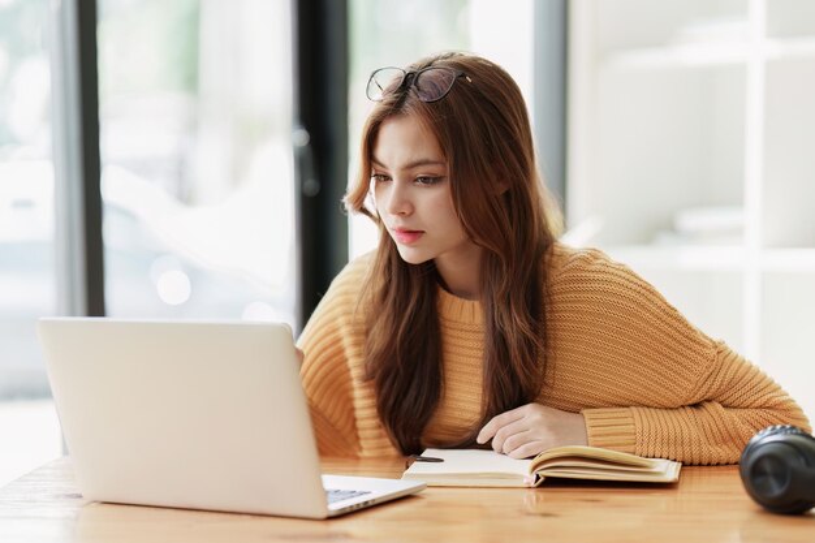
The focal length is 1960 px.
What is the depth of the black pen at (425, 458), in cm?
233.2
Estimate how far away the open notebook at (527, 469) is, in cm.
222.7
